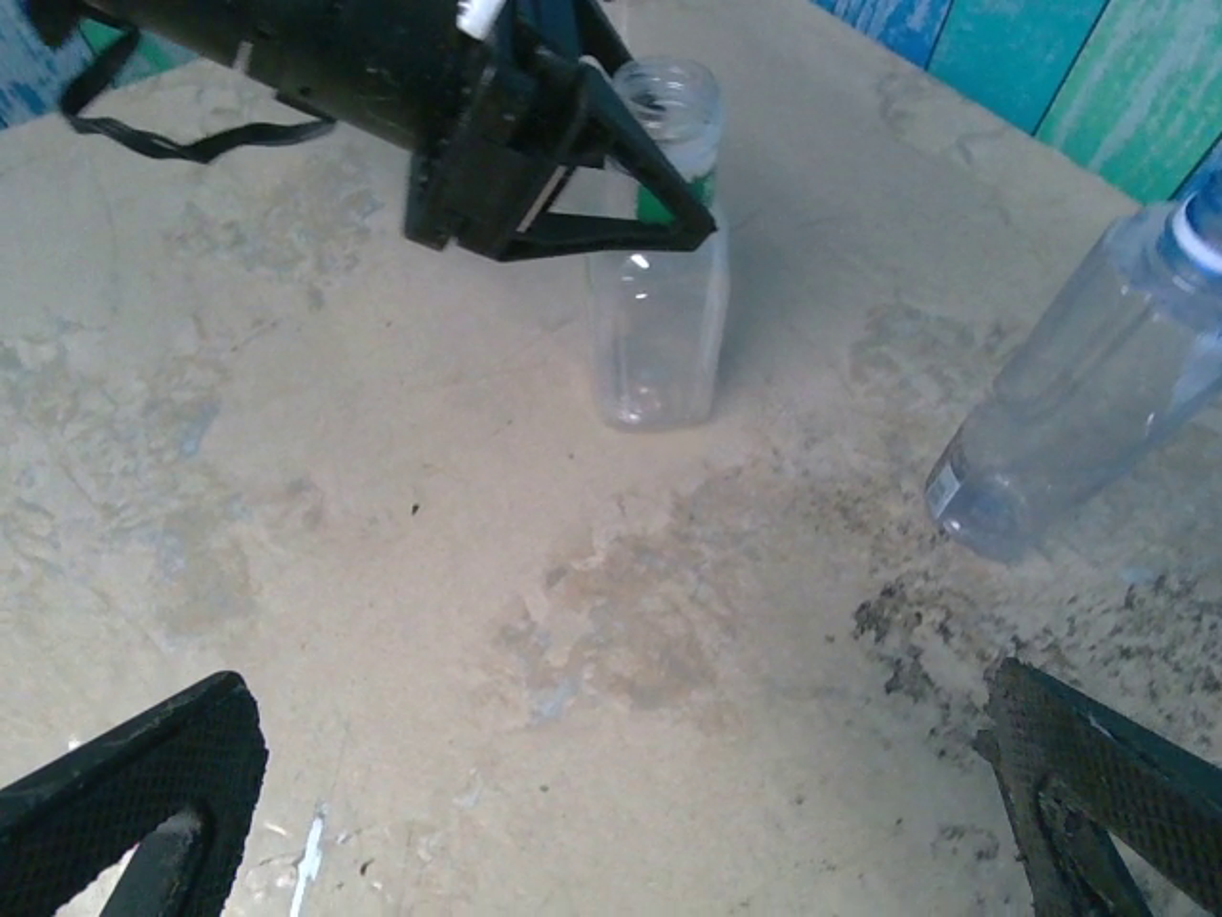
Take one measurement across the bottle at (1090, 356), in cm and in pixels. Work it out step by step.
Physical size ~ 5.2 cm
Edges: (1041, 320), (1180, 424)
Size in pixels = sqrt((1180 - 1041)**2 + (424 - 320)**2) = 174 px
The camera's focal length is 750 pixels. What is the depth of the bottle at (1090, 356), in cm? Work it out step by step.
Depth = focal length * physical size / size in pixels = 750 * 5.2 / 174 = 22.4 cm
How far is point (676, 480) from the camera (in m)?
0.353
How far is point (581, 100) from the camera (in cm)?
21.1
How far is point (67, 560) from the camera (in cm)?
33.7
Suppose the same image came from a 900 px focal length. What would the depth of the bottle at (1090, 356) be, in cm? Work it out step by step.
Depth = focal length * physical size / size in pixels = 900 * 5.2 / 174 = 26.9 cm
